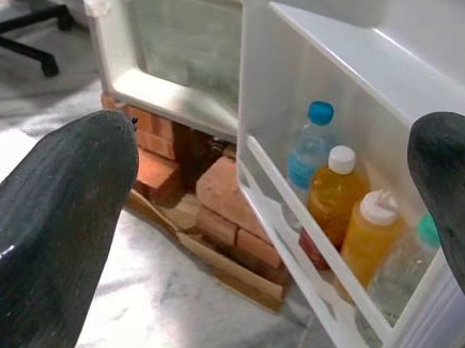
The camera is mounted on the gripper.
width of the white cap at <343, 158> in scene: 3 centimeters.
